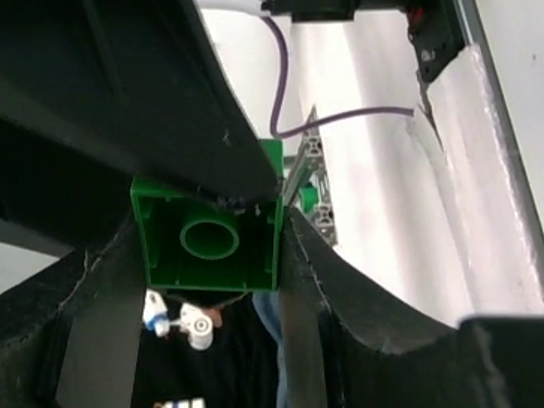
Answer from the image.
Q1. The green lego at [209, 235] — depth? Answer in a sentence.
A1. The green lego at [209, 235] has a depth from the camera of 13.9 centimeters.

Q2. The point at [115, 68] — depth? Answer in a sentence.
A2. The point at [115, 68] has a depth from the camera of 12.4 centimeters.

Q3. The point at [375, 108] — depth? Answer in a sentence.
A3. The point at [375, 108] has a depth from the camera of 71.4 centimeters.

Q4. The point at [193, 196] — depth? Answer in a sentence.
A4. The point at [193, 196] has a depth from the camera of 11.8 centimeters.

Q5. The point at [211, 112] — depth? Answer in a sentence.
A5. The point at [211, 112] has a depth from the camera of 12.6 centimeters.

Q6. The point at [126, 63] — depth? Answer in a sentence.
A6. The point at [126, 63] has a depth from the camera of 12.8 centimeters.

